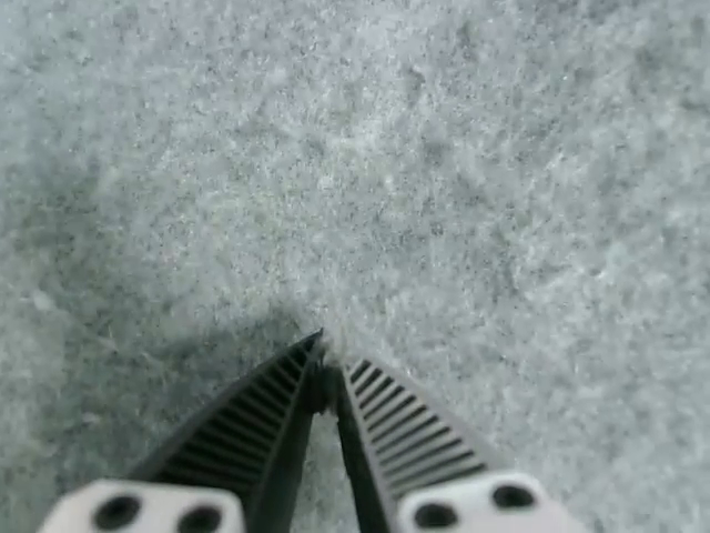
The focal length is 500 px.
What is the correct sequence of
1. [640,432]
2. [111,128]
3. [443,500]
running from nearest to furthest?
[443,500] → [640,432] → [111,128]

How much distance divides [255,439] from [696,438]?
0.336ft

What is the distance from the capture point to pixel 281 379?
0.112m

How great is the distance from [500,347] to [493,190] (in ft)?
0.132

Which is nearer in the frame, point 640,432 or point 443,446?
point 443,446

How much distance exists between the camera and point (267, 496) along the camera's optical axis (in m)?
0.082

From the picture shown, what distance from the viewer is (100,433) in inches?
5.59

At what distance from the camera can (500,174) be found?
129 mm

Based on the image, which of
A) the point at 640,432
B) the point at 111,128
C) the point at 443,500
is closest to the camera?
the point at 443,500

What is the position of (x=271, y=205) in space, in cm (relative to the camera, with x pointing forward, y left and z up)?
(13.9, 2.3, 1.7)

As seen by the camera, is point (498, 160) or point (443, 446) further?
point (498, 160)

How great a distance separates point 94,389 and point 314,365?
2.76 inches

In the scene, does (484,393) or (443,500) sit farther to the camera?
(484,393)

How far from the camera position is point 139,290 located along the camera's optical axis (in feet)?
0.470

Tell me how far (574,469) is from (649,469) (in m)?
0.017

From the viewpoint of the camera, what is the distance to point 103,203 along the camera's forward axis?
14.7cm

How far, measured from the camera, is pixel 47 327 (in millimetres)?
147

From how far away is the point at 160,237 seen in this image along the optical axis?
0.143 meters

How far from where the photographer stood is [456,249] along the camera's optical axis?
0.427 ft

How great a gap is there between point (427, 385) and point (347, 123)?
0.240 feet

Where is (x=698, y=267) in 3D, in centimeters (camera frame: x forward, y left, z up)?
(12.1, -8.3, 0.0)

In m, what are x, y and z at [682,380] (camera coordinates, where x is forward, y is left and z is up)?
(0.120, -0.078, -0.027)

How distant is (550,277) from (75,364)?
0.133m
